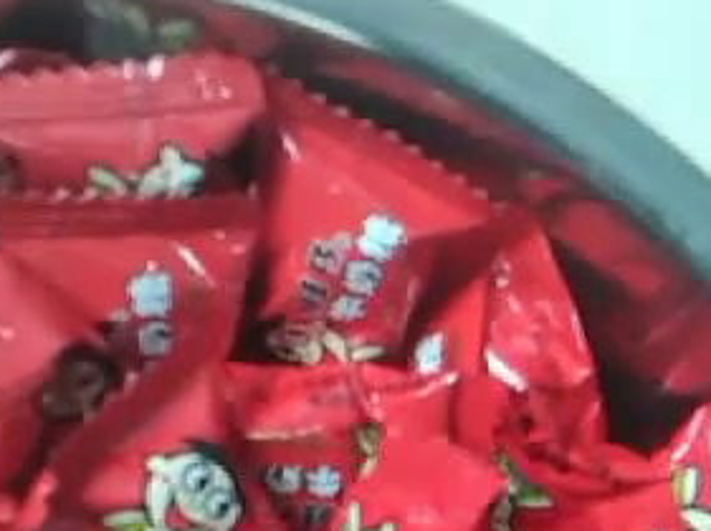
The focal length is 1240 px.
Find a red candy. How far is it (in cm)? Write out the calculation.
Position in the image: (140, 130)
Endpoints: (110, 65), (121, 194)
Size in the image = sqrt((121 - 110)^2 + (194 - 65)^2) = 129 px
Physical size: about 1.4 cm
Distance from the camera = focal length * physical size / size in the image = 1240 * 1.4 / 129 = 13.5 cm
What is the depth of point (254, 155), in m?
0.139
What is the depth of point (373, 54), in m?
0.133
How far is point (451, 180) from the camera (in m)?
0.141
